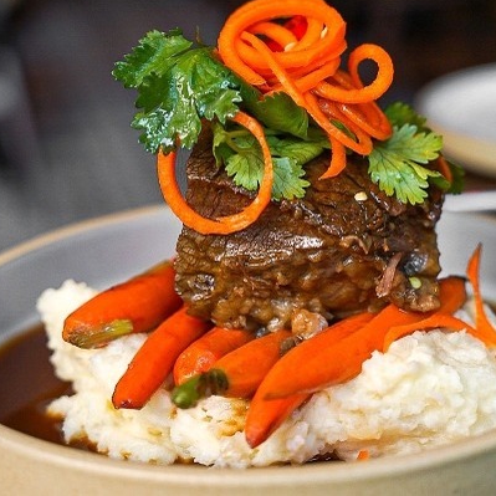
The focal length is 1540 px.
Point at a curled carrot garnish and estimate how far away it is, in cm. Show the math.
Pixel: (310, 67)
Edges: (243, 5), (387, 137)
Apparent span = sqrt((387 - 243)^2 + (137 - 5)^2) = 195 px
Real span: about 5.6 cm
Distance = focal length * real span / apparent span = 1540 * 5.6 / 195 = 44.2 cm
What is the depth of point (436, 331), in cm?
44.4
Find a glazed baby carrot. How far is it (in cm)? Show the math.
Pixel: (339, 357)
Edges: (267, 398), (415, 313)
Apparent span = sqrt((415 - 267)^2 + (398 - 313)^2) = 171 px
Real span: about 4.6 cm
Distance = focal length * real span / apparent span = 1540 * 4.6 / 171 = 41.4 cm
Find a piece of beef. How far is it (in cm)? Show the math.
Pixel: (307, 250)
Edges: (178, 250), (436, 250)
Apparent span = 436 - 178 = 258 px
Real span: about 7.4 cm
Distance = focal length * real span / apparent span = 1540 * 7.4 / 258 = 44.2 cm
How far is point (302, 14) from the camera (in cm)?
44.4
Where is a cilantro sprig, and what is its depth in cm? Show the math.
Pixel: (287, 126)
Edges: (113, 76), (459, 185)
Apparent span = sqrt((459 - 113)^2 + (185 - 76)^2) = 363 px
Real span: about 10.3 cm
Distance = focal length * real span / apparent span = 1540 * 10.3 / 363 = 43.7 cm
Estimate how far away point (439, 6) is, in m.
1.14
